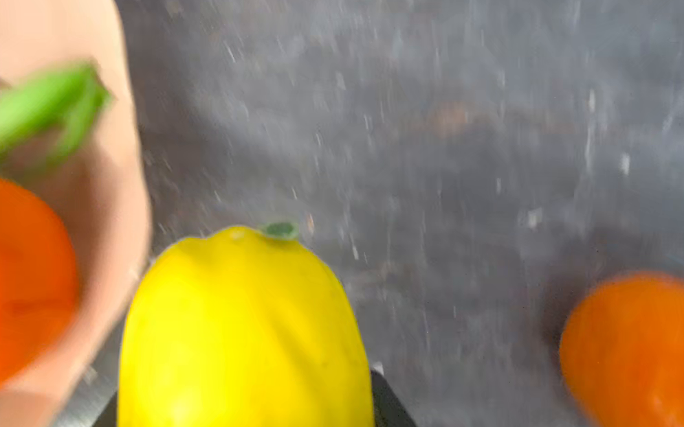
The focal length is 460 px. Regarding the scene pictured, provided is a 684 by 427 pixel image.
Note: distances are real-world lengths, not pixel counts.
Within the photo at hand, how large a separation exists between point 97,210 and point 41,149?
32 mm

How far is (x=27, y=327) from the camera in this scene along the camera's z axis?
0.449 ft

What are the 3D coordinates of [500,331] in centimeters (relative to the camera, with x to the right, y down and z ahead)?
(6.5, 4.5, 22.7)

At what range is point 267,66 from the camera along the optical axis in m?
0.23

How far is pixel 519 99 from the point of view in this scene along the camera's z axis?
0.774 ft

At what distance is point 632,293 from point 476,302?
55mm

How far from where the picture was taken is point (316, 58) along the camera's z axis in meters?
0.23

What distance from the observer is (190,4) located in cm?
22.5

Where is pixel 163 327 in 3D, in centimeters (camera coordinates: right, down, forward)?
(-2.9, 1.7, 7.2)

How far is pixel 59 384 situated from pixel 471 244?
177mm

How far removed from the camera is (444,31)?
23.6 centimetres

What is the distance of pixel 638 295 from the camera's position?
7.98 inches

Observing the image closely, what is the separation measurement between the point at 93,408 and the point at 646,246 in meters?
0.25

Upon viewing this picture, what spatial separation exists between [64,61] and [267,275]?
0.17m

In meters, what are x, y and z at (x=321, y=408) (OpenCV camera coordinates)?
(-0.004, 0.026, 0.072)

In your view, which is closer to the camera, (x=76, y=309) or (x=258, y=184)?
(x=76, y=309)

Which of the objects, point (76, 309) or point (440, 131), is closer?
point (76, 309)

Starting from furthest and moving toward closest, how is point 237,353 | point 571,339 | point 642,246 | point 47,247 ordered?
point 642,246 > point 571,339 > point 47,247 > point 237,353

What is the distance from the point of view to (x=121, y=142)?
6.70 inches

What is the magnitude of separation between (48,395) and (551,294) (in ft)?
0.68

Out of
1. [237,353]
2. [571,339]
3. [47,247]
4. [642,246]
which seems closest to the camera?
[237,353]

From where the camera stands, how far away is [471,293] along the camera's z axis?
0.23m

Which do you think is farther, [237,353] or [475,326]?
[475,326]
